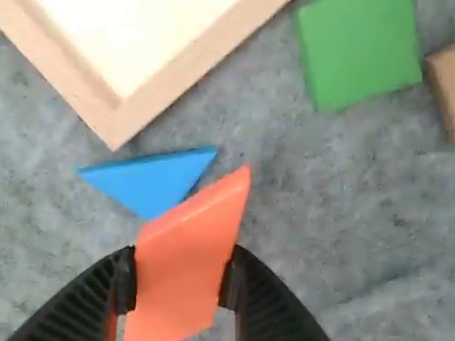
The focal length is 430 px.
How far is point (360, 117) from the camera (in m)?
0.15
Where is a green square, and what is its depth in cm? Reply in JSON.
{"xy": [359, 43], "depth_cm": 13.8}
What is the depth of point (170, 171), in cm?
14.8
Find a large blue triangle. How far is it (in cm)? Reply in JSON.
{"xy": [150, 185], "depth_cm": 14.9}
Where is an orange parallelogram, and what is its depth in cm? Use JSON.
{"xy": [184, 251], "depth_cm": 11.8}
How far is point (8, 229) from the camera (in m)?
0.16
